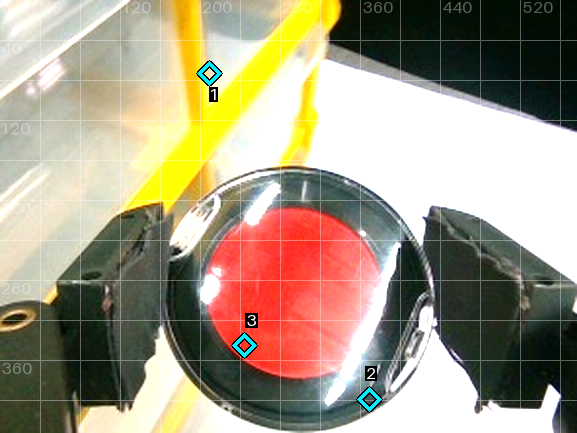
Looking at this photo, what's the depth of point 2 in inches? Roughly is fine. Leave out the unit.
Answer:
3
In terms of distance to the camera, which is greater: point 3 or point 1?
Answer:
point 1
